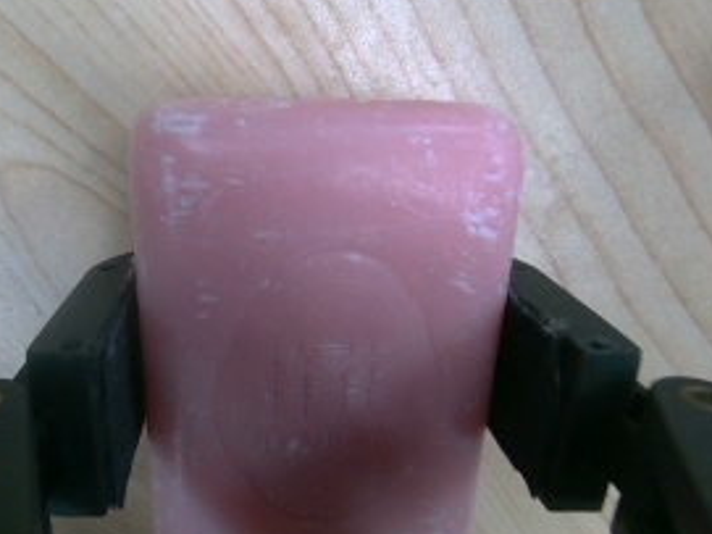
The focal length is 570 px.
Q1. So how far away from us is the pink soap at pixel <324, 343> in this picture?
A1. 6.9 centimetres

Q2. Estimate the distance that separates pixel <72, 9> and the pink soap at pixel <324, 343>.
A2. 6.3 centimetres

Q3. Let me know the depth of pixel <555, 406>.
A3. 7.3 centimetres

Q4. How far into the scene is pixel <321, 498>, counting from the camera?
A4. 7.5 centimetres

Q5. How far are pixel <232, 303> and pixel <542, 469> from each other?
A5. 4.5 centimetres

Q6. Does pixel <258, 298> lie beyond 13 centimetres of the camera? True or false?
A6. false

Q7. Can you measure pixel <321, 498> to pixel <258, 298>?
A7. 2.9 centimetres

Q8. Estimate, in the real 3D scene, the distance from pixel <555, 406> to pixel <198, 430>.
A8. 4.4 centimetres

